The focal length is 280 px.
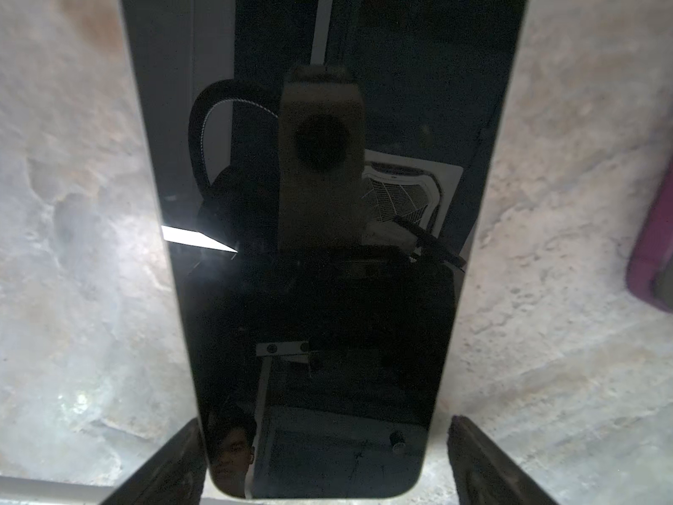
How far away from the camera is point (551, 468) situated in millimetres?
107

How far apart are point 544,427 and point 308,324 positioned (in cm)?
9.2

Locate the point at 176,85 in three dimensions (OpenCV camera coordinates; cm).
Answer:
(-3.5, -3.3, 6.1)

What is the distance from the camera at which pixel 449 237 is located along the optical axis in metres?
0.075

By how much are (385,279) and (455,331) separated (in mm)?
28

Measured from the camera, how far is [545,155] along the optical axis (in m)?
0.071

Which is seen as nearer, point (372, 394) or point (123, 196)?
point (123, 196)

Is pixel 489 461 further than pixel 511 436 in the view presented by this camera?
No

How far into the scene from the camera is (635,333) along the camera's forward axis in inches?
3.52

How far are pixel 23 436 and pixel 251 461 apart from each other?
0.254ft

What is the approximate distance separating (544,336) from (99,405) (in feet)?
0.463

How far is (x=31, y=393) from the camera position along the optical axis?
81mm

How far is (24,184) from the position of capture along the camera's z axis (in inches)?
2.54

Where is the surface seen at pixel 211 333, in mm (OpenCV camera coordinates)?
(-36, 22, 79)

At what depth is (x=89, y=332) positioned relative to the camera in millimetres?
77

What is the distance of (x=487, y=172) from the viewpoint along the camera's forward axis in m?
0.072

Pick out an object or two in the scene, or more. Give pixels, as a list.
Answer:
- phone (318, 219)
